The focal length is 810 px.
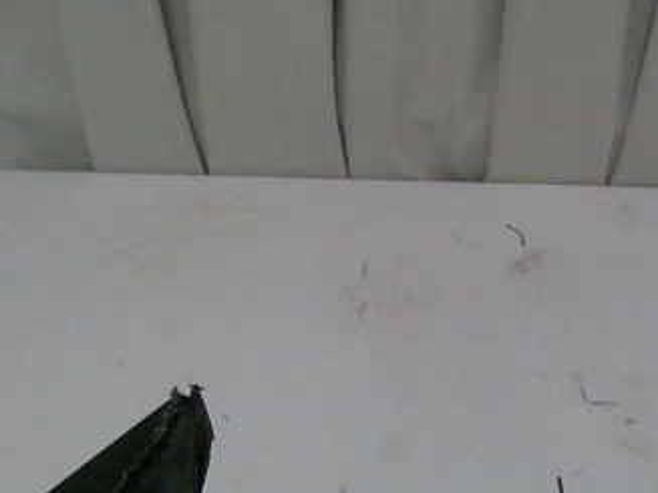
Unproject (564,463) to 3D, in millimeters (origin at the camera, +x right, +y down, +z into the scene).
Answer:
(126, 117, 420)

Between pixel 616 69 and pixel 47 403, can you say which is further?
pixel 616 69

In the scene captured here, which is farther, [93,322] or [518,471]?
[93,322]

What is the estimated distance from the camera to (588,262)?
0.582 metres

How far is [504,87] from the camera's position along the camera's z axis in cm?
62.2

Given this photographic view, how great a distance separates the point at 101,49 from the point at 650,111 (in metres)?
0.435

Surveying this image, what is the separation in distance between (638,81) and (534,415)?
30.2 centimetres

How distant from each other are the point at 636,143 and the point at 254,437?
15.79 inches

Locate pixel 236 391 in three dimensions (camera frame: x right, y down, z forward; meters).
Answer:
(-0.053, 0.085, 0.488)

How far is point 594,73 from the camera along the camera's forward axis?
0.602 metres

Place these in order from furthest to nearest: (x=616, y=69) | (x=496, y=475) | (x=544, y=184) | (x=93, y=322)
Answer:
(x=544, y=184), (x=616, y=69), (x=93, y=322), (x=496, y=475)

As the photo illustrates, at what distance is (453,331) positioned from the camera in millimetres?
524

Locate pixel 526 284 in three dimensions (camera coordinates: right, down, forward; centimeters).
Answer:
(14.1, 2.8, 56.4)

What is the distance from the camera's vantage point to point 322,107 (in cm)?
66.2

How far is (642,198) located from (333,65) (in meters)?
0.286

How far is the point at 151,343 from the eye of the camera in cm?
53.3

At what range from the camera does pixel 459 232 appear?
2.058 ft

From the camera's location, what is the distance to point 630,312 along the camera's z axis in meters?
0.530

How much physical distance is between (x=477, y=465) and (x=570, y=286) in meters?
0.187

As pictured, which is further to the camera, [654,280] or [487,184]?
[487,184]

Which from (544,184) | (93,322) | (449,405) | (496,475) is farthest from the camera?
(544,184)

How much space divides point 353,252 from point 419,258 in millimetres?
51

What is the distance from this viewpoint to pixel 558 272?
22.60 inches
